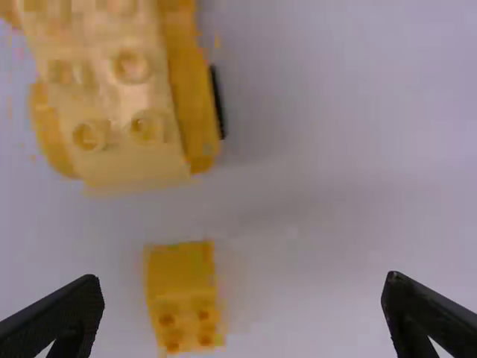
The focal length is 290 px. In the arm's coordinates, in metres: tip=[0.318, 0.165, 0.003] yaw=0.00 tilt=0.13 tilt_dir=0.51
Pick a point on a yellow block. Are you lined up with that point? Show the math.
Yellow block: at (181, 298)
Spot straight below the gripper: (231, 227)
Error right in the picture ≈ -0.022 m
Error up in the picture ≈ -0.018 m
Picture right, in the arm's axes = (cos(yaw), sin(yaw)) = (cos(0.00), sin(0.00)) = (1.000, 0.000)
Picture up, in the arm's axes = (-sin(yaw), cos(yaw)) = (0.000, 1.000)
Move = error right × picture right + error up × picture up = -0.022 × (1.000, 0.000) + (-0.018) × (0.000, 1.000) = (-0.022, -0.018) m
New position = tip + move = (0.318, 0.165) + (-0.022, -0.018) = (0.296, 0.147) m
Distance to move = √((-0.022)² + (-0.018)²) = 0.028 m
Lined up (within 0.02 m)? 0.028 ≥ 0.02, so no
